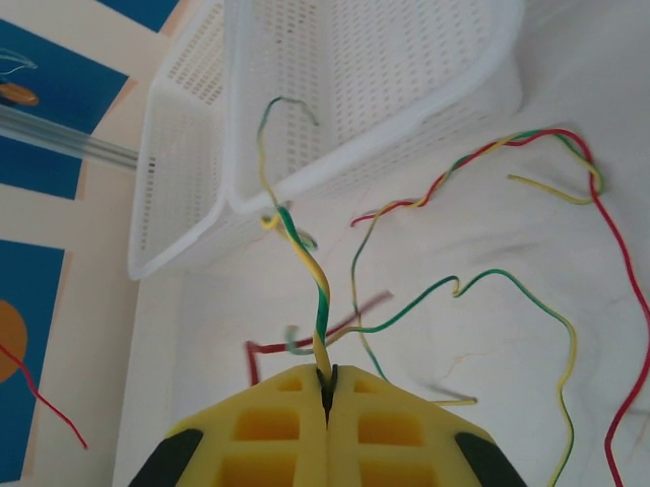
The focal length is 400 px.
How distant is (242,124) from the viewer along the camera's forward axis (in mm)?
379

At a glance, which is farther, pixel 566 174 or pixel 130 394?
pixel 130 394

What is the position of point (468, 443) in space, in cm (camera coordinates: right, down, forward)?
(2.2, 3.1, 6.1)

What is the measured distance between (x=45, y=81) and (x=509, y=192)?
78.0 centimetres

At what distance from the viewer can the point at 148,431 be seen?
636 millimetres

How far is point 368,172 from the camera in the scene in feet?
1.09

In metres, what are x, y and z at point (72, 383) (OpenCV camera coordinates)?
(-0.480, 0.267, 0.757)

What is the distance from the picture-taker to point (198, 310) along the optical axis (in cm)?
58.7

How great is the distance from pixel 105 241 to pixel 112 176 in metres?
0.16

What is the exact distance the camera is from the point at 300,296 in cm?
42.0

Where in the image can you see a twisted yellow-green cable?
[323, 298]

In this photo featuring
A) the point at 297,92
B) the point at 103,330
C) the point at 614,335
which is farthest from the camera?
the point at 103,330

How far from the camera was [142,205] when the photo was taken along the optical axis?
22.35 inches

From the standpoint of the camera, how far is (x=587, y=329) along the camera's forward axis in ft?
0.74

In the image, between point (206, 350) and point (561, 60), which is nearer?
point (561, 60)

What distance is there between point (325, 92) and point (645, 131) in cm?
29.9

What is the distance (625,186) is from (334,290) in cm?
24.0

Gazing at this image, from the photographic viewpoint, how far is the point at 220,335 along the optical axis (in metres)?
0.53
